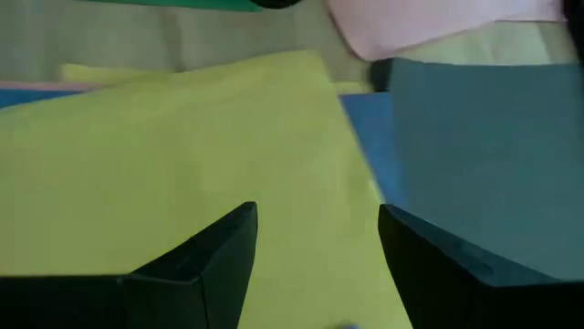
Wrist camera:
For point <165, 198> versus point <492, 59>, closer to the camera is point <165, 198>.
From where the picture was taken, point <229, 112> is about 207 mm away.
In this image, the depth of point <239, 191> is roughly 197 mm.
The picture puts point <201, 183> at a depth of 192 mm.
